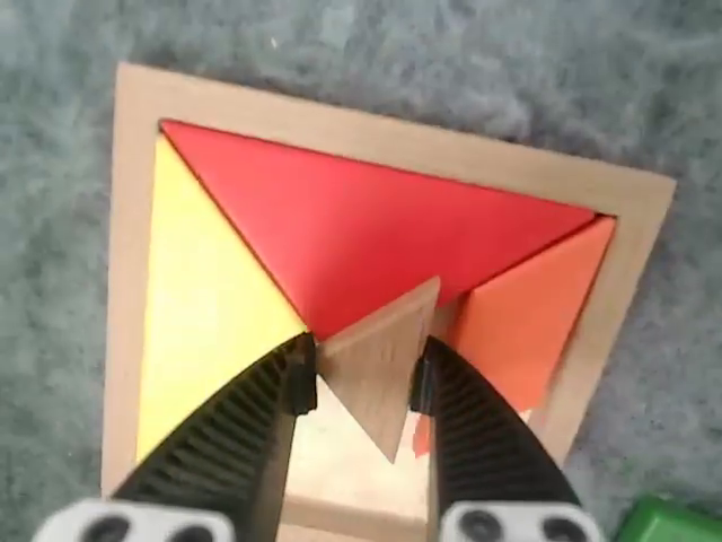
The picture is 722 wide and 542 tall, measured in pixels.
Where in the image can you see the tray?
[395, 134]

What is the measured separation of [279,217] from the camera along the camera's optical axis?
0.120 meters

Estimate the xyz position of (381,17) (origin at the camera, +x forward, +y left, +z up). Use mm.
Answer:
(113, -6, 54)

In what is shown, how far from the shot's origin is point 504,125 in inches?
4.64

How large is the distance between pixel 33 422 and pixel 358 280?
115 mm

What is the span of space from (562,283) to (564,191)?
0.072 ft

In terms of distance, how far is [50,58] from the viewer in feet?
0.400

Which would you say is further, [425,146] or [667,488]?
[667,488]

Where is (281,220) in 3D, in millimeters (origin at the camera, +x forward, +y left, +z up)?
(120, 17, 10)

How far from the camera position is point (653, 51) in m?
0.110

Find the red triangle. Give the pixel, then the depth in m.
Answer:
[372, 226], 0.119 m

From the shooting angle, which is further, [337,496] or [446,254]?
[337,496]

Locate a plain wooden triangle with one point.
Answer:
[382, 340]

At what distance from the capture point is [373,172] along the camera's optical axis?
0.114 m

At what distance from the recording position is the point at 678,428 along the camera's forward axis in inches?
5.50

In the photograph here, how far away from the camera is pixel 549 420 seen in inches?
5.21

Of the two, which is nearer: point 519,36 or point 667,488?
point 519,36

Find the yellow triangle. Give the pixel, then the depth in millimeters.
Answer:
[204, 306], 128 millimeters

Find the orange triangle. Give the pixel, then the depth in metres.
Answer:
[525, 317], 0.124 metres

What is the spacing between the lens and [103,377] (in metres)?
0.150

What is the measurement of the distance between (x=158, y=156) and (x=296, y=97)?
0.034 meters

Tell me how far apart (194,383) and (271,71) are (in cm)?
8.1
